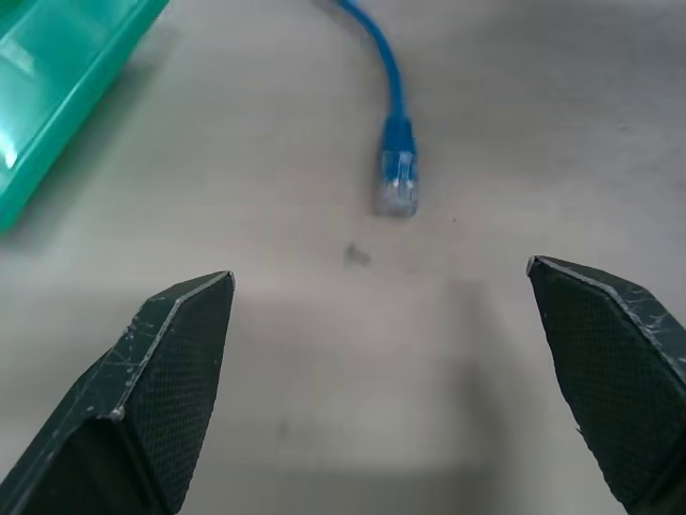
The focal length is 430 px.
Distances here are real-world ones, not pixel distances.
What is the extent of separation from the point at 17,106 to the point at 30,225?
0.04m

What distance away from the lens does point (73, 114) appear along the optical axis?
132mm

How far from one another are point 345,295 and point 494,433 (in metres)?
0.05

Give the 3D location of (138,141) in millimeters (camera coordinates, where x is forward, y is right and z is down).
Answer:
(148, -72, -42)

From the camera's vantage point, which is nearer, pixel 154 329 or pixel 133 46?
pixel 154 329

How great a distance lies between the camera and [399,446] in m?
0.10

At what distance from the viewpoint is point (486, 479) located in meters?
0.09

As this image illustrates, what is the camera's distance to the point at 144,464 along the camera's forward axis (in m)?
0.06

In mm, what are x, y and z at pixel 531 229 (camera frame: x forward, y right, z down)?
(125, 56, -9)

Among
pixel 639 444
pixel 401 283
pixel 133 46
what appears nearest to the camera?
pixel 639 444

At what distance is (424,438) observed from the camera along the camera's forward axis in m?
0.10

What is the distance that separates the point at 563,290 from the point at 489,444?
40 mm

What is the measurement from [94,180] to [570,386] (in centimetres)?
14.9

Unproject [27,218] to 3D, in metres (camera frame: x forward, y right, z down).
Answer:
(0.132, -0.100, -0.013)

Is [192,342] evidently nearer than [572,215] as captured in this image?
Yes

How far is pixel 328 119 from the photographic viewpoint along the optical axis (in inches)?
5.80

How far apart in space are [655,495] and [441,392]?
0.05 meters

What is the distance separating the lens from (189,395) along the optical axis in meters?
0.07

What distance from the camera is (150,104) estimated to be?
157mm

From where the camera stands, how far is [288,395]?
0.337 feet

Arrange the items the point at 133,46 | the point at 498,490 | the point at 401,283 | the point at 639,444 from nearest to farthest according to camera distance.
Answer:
the point at 639,444 < the point at 498,490 < the point at 401,283 < the point at 133,46

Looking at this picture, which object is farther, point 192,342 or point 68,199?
point 68,199

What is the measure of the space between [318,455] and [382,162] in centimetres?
8.8
